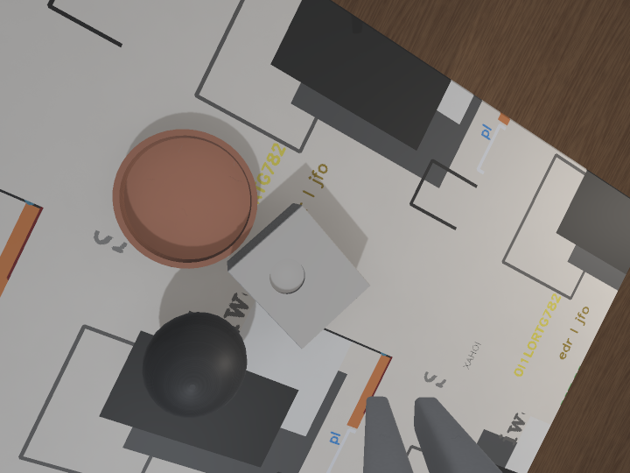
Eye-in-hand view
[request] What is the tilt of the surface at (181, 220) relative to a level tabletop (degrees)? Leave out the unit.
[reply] 0
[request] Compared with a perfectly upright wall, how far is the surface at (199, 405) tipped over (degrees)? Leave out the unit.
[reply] 65
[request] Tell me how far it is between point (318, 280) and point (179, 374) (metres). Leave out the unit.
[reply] 0.10
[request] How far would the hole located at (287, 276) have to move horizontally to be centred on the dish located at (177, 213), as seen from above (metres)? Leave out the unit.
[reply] 0.08
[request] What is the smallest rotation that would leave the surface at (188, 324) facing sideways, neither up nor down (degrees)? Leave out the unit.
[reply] 20
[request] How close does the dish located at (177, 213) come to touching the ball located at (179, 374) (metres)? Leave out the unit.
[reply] 0.03
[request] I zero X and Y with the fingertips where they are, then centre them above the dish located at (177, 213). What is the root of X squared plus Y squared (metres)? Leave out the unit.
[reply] 0.09
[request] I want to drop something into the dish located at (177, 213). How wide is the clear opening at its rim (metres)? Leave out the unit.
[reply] 0.09
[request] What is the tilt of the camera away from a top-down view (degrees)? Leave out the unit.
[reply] 14
